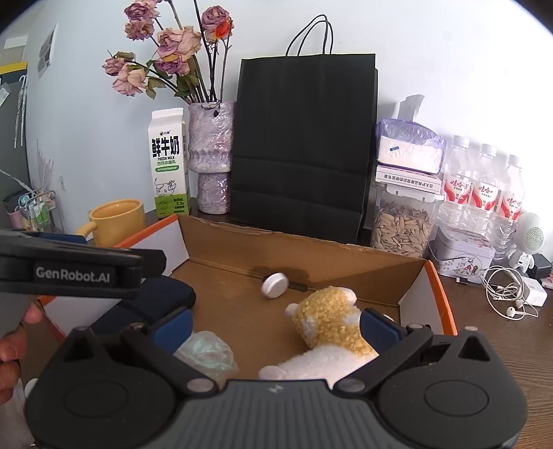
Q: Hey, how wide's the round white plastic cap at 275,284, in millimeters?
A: Just about 32 millimeters.
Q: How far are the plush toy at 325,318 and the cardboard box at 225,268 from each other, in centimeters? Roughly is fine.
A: Approximately 18 centimeters.
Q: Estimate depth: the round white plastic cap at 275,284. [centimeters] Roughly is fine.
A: Close to 29 centimeters.
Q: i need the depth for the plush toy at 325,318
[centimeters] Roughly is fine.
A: The depth is 20 centimeters.
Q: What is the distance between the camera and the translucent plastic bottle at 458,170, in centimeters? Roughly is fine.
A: I'd say 36 centimeters.
